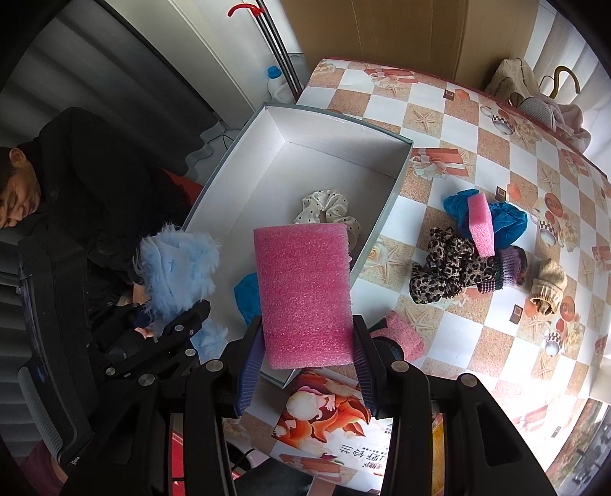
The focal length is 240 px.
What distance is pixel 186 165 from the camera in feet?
3.42

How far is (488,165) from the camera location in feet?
0.87

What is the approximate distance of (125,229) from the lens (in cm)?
42.6

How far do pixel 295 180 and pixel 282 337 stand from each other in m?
0.28

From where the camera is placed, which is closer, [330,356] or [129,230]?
[330,356]

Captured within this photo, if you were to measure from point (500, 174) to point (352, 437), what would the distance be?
41.9cm

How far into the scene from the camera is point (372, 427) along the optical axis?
0.20 metres

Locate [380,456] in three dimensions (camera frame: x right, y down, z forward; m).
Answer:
(0.083, 0.224, 0.190)

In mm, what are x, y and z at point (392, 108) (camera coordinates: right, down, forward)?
(142, -255, 319)

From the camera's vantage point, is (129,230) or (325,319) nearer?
(325,319)

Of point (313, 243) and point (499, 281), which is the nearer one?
point (313, 243)

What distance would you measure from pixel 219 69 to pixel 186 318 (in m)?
0.93

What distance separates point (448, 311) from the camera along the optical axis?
0.26m

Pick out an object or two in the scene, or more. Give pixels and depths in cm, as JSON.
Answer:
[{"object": "checked tablecloth", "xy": [438, 114], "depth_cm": 29.5}, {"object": "pink foam block", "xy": [305, 294], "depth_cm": 10.8}, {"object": "leopard-print scrunchie", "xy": [442, 270], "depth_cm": 24.5}]

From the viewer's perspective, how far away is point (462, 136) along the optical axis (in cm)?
28.2

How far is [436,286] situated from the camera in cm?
24.0

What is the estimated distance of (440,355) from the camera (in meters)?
0.25

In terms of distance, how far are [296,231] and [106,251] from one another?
0.60 meters
